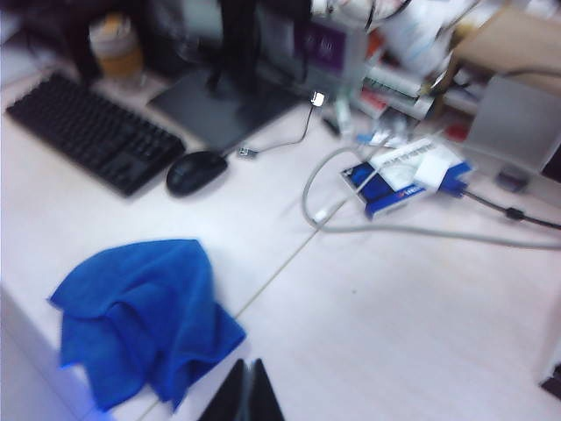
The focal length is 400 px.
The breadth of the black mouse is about 0.06 metres.
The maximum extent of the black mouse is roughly 0.10 metres.
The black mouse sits 0.64 metres from the camera.
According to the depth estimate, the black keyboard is 0.68 metres from the camera.
